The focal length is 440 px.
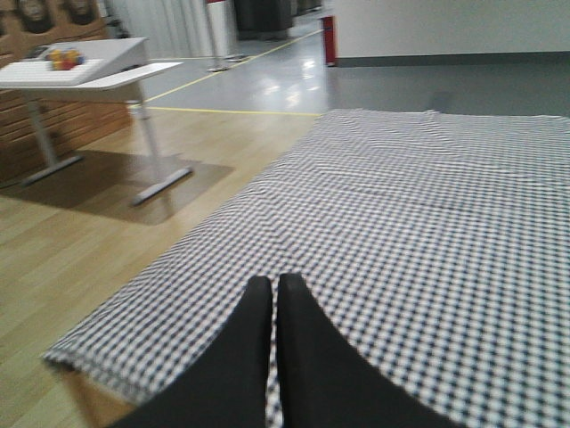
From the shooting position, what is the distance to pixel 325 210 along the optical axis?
109.6 cm

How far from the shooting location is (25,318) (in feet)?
5.196

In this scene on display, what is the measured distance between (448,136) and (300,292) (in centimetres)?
145.7

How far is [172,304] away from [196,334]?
110mm

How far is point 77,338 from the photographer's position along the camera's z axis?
2.682 feet

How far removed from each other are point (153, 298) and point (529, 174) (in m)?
0.961

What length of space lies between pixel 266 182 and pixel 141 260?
0.820m

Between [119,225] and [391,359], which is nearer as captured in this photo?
[391,359]

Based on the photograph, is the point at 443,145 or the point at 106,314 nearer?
the point at 106,314

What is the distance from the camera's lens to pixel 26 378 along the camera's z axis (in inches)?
52.28

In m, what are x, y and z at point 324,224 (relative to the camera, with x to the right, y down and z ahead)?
(0.118, 0.067, 1.036)

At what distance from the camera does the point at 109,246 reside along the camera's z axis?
1.969 metres

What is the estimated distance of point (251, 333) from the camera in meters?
0.087

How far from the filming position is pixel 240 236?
103.9 centimetres

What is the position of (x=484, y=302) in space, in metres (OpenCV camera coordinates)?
(0.349, 0.178, 0.741)

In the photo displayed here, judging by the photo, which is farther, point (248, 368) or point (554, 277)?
point (554, 277)

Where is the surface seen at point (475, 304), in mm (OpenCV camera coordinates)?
(334, 181, 741)

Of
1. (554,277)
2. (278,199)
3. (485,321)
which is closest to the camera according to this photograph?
(485,321)

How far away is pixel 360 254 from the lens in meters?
0.902

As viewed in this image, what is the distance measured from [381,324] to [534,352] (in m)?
0.217

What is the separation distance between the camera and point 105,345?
2.569 ft

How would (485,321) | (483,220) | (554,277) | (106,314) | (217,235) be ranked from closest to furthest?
(485,321)
(554,277)
(106,314)
(483,220)
(217,235)

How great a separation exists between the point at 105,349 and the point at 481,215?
81.0 centimetres
